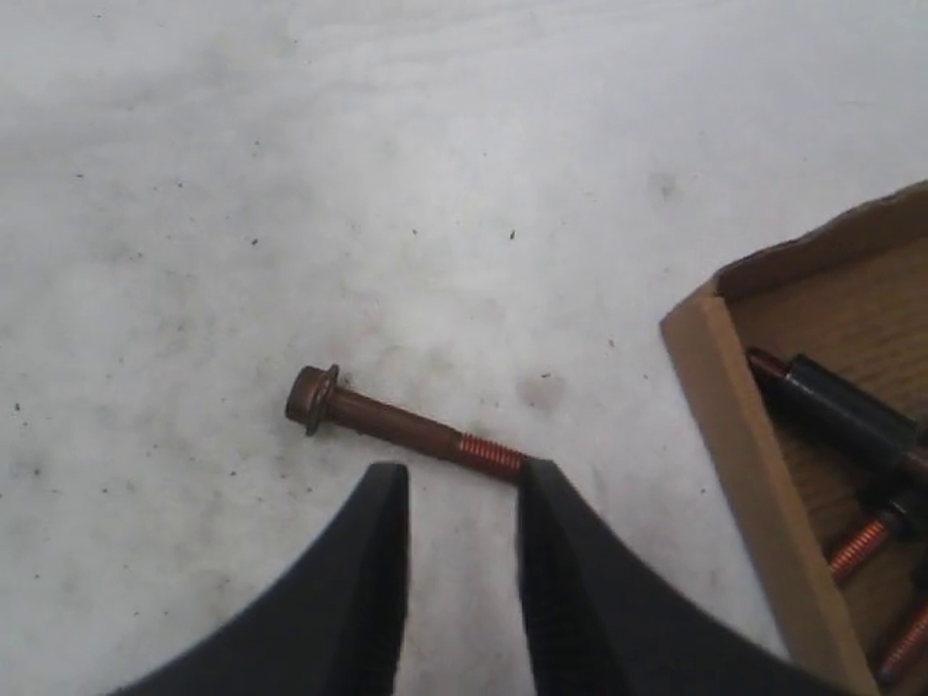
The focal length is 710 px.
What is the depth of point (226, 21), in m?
0.221
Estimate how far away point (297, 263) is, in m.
0.208
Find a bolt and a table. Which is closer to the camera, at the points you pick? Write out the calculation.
Bolt: at (399, 427), depth: about 19.0 cm
Table: at (219, 174), depth: about 21.2 cm
Depths: 19.0 < 21.2
Closer to the camera: bolt
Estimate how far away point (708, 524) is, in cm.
20.0
